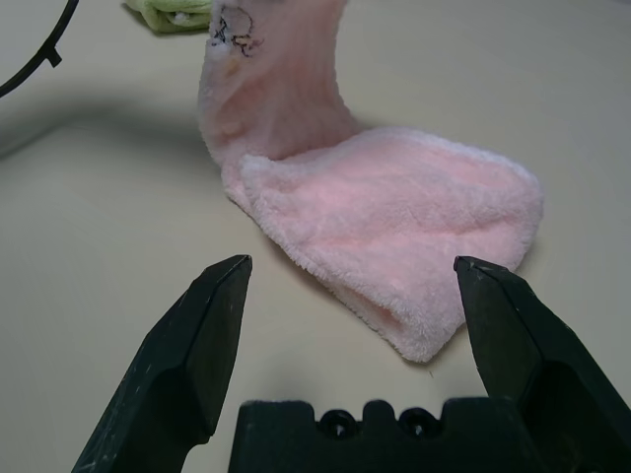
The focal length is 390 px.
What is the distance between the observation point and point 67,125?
27.4 cm

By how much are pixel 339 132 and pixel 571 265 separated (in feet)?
0.56

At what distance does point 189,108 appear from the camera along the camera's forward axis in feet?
1.02

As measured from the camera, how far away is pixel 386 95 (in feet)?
1.20

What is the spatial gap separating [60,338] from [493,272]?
16.9 cm

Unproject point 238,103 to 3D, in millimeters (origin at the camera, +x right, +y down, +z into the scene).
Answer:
(-43, -80, 229)

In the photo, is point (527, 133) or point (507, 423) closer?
point (507, 423)

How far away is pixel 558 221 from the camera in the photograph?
0.26m

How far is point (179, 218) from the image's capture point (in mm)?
221

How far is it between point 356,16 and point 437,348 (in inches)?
20.24

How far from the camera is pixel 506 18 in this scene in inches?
24.85

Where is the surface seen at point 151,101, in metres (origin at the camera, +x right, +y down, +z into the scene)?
(-0.128, -0.110, 0.310)

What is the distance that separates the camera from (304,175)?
0.23 m

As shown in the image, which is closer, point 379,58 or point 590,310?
point 590,310

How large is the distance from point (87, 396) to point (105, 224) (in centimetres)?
9.7

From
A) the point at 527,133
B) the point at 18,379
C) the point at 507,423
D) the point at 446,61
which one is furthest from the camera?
the point at 446,61

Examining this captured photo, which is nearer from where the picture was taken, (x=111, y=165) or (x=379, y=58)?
(x=111, y=165)

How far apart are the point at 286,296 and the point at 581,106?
395 millimetres

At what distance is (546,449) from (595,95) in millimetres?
485

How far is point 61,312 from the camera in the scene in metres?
0.17

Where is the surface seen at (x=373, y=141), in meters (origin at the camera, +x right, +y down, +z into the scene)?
(0.043, -0.066, 0.262)

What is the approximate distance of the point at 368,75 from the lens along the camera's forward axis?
394mm

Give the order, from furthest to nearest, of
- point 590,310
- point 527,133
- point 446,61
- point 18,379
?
point 446,61, point 527,133, point 590,310, point 18,379
